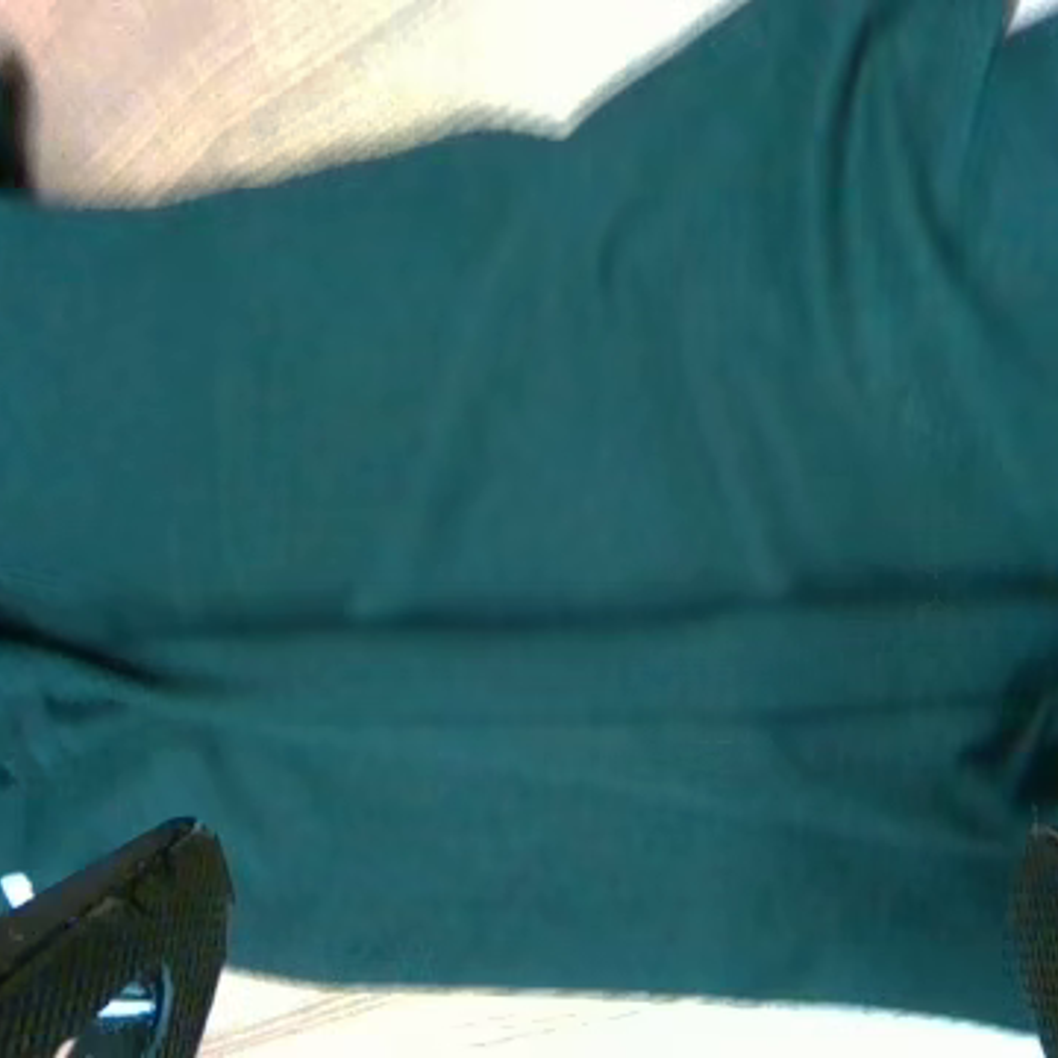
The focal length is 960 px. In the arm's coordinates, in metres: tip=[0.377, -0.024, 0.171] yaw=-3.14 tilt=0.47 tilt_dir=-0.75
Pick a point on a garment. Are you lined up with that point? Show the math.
Garment: at (577, 524)
Spot straight below the gripper: (847, 582)
Gap right in the picture ~ -0.081 m
Gap up in the picture ~ 0.012 m
Picture right, in the arm's axes = (cos(yaw), sin(yaw)) = (cos(-3.14), sin(-3.14)) = (-1.000, -0.002)
Picture up, in the arm's axes = (-sin(yaw), cos(yaw)) = (0.002, -1.000)
Move = gap right * picture right + gap up * picture up = -0.081 * (-1.000, -0.002) + 0.012 * (0.002, -1.000) = (0.081, -0.012) m
New position = tip + move = (0.377, -0.024) + (0.081, -0.012) = (0.458, -0.036) m
Length of the move = sqrt(0.081**2 + (-0.012)**2) = 0.082 m
Lined up (within 0.02 m)? 0.082 >= 0.02, so no
